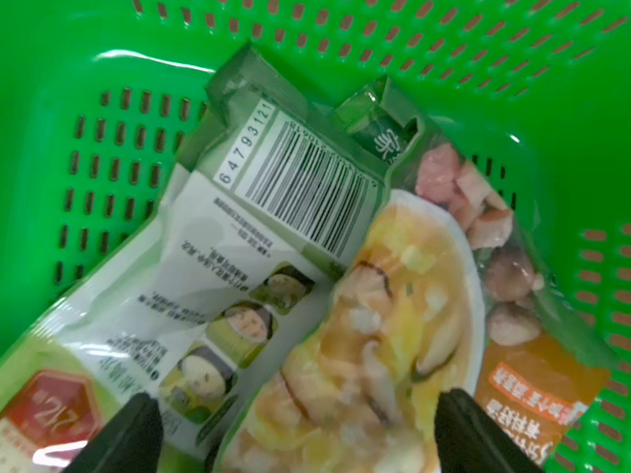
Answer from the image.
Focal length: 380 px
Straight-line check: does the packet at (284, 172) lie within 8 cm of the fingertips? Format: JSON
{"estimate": true}
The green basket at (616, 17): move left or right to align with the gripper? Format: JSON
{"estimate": "left"}
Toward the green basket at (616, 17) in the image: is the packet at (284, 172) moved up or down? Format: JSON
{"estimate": "up"}
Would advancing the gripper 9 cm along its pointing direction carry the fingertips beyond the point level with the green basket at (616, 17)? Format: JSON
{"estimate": true}
